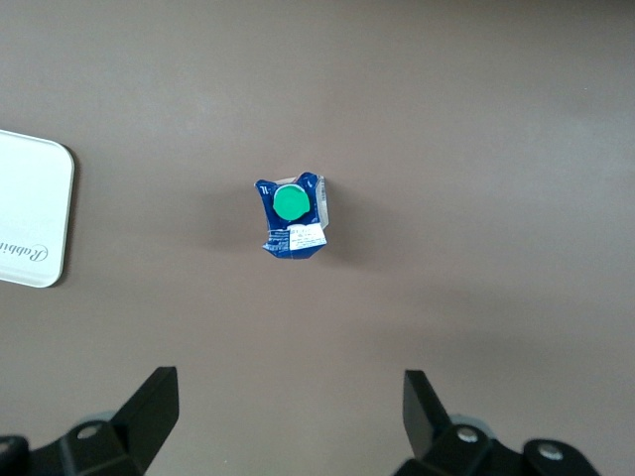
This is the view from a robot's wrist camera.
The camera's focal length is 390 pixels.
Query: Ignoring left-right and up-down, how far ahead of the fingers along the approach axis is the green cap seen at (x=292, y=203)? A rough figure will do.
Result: Roughly 0.20 meters ahead of the tips.
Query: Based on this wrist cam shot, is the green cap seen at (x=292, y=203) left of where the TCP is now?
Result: Yes.
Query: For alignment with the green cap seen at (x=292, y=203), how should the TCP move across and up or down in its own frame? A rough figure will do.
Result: Shift 0.01 meters to the left and 0.07 meters up.
